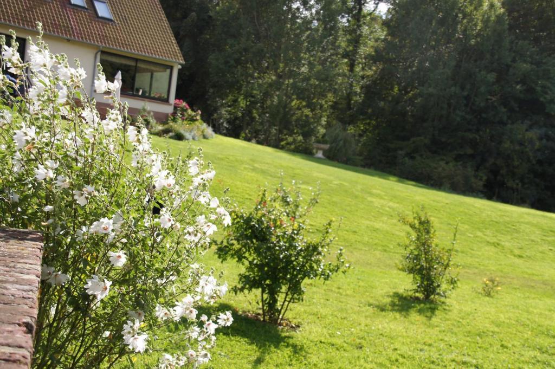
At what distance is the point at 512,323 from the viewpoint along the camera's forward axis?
9.80m

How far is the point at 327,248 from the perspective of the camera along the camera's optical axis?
310 inches

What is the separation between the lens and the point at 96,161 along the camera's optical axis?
329cm

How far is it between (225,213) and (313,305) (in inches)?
241

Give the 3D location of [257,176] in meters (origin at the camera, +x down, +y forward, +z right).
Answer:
(-0.24, 17.66, -0.59)

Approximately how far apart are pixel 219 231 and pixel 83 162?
32.2ft

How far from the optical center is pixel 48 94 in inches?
131

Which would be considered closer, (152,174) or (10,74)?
(152,174)

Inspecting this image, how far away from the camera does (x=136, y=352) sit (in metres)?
3.31

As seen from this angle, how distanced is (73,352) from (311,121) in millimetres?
33608

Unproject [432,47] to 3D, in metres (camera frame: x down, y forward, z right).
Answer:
(-8.50, 36.62, 9.67)

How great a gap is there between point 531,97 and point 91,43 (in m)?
26.0

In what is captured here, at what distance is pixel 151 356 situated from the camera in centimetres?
562

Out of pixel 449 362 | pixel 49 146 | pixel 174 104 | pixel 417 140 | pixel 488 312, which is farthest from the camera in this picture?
pixel 417 140

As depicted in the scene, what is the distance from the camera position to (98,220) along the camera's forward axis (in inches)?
124

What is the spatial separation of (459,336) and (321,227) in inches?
258

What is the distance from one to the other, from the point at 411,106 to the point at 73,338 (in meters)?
36.3

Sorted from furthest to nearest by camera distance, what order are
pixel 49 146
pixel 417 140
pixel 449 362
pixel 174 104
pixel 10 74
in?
pixel 417 140 > pixel 174 104 > pixel 10 74 > pixel 449 362 > pixel 49 146

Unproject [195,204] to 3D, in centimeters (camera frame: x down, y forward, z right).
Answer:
(12, 355, -49)

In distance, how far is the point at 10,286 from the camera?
7.63ft

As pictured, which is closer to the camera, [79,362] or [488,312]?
[79,362]

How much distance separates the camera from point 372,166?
37438mm
